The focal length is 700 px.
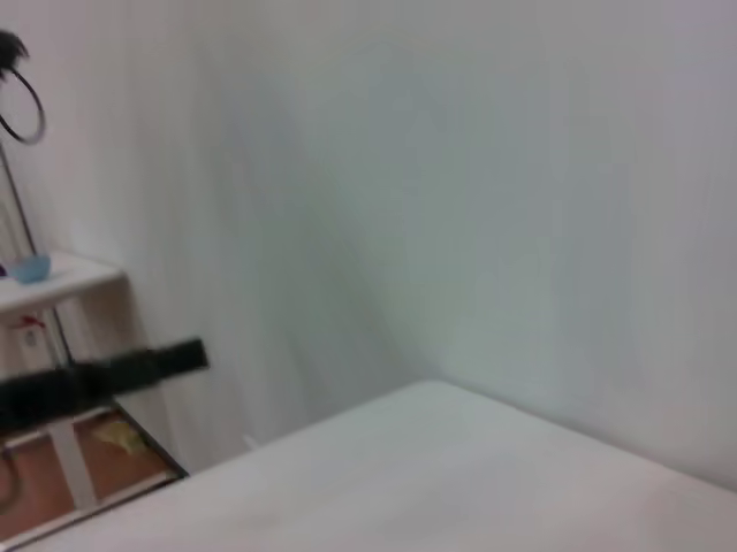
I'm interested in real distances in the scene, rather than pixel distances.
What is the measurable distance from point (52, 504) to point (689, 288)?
82.92 inches

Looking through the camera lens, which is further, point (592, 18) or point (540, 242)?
point (540, 242)

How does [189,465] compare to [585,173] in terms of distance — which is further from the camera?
[189,465]

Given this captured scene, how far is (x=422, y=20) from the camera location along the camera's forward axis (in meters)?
0.668

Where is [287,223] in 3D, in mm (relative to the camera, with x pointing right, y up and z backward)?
(-131, 80, -1023)

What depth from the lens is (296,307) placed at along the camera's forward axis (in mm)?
1081

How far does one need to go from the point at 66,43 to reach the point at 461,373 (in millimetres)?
1400

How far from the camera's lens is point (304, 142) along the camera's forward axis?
915 mm

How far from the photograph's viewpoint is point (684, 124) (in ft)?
1.597

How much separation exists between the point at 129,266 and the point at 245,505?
132.8 cm

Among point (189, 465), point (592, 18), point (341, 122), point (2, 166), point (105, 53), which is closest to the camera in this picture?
point (592, 18)

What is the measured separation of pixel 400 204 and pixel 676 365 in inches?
13.69

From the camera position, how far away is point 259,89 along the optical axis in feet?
3.188

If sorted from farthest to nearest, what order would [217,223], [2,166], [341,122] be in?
1. [2,166]
2. [217,223]
3. [341,122]

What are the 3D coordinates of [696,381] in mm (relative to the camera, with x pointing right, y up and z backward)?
(244, -79, -537)

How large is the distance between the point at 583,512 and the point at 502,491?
68mm

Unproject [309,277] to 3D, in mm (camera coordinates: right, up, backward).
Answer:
(-98, 0, -1015)

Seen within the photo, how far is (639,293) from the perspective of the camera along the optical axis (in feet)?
1.826

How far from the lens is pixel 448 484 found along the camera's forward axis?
0.594 m

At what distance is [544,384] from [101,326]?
198.5cm

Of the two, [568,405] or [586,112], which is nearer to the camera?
[586,112]

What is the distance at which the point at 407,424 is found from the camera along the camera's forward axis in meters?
0.717

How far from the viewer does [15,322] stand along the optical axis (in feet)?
6.049
